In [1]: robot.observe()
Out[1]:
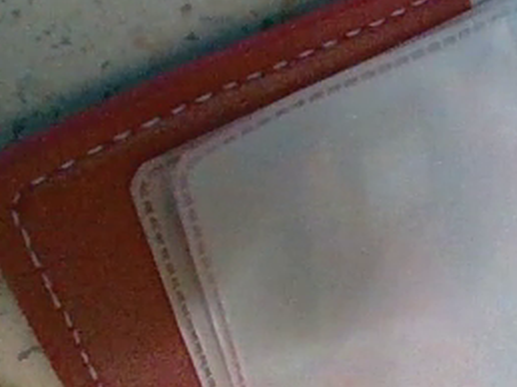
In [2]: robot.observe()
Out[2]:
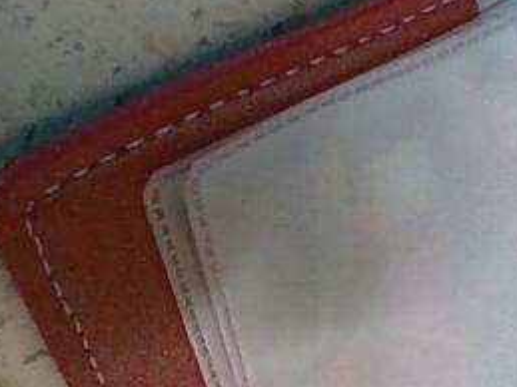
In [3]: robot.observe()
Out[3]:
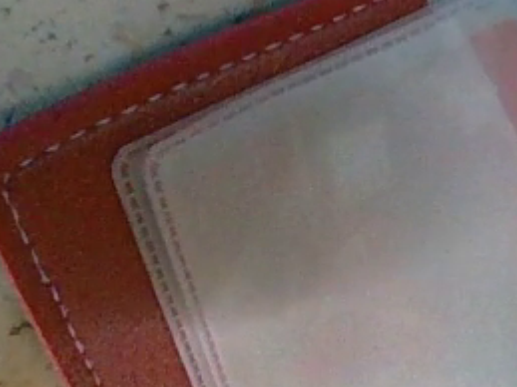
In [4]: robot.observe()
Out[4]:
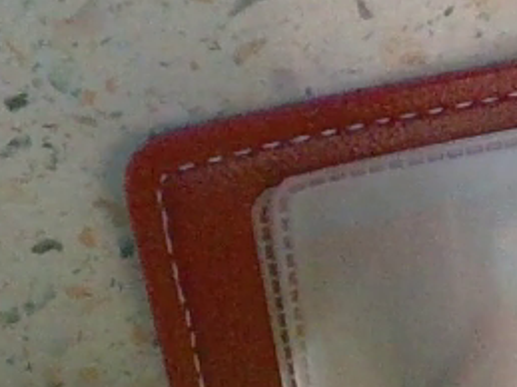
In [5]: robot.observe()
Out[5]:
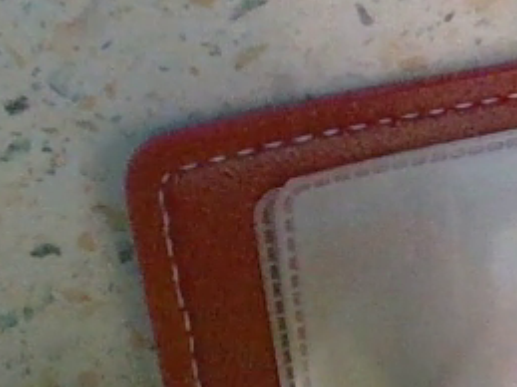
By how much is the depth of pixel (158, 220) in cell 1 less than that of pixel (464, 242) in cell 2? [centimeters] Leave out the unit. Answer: 2.3
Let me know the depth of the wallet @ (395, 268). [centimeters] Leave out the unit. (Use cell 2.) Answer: 9.9
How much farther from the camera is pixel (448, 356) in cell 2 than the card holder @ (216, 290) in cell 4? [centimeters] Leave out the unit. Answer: 2.9
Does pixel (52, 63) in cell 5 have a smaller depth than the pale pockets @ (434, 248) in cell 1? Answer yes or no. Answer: Yes
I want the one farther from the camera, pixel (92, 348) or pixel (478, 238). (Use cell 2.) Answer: pixel (478, 238)
